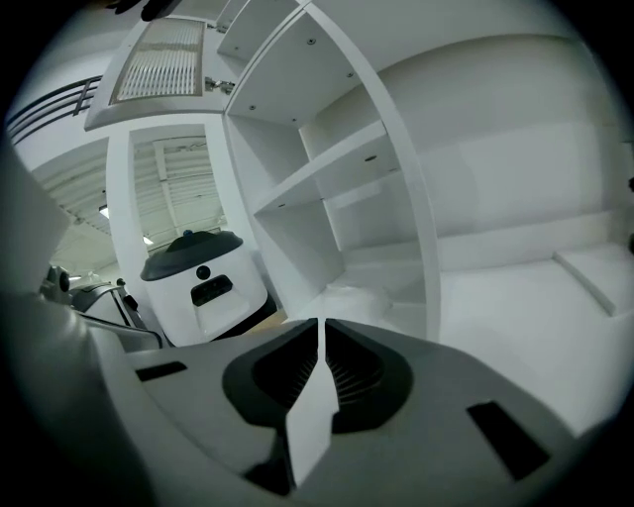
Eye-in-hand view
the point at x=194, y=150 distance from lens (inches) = 64.7
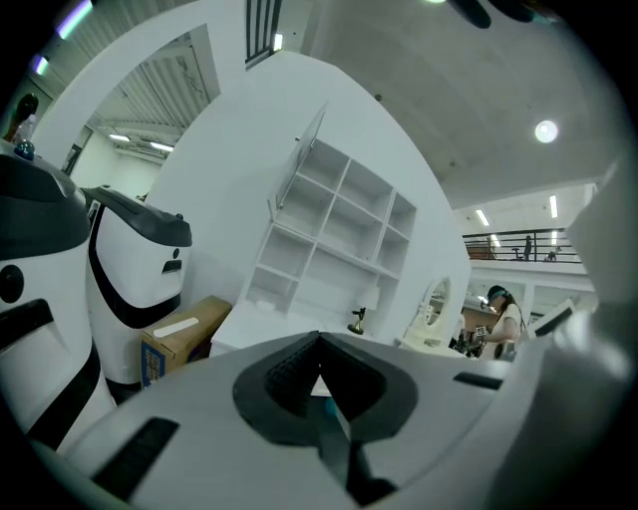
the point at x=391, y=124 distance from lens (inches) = 54.9
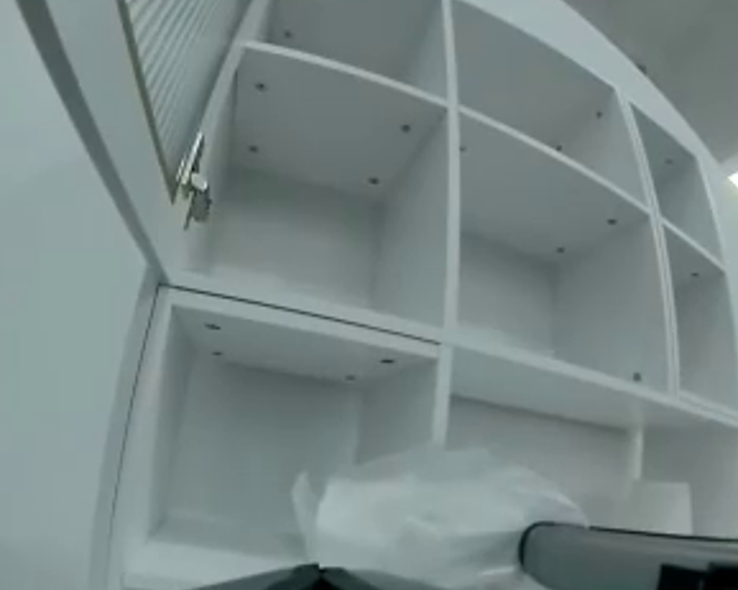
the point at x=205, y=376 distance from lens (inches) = 20.4
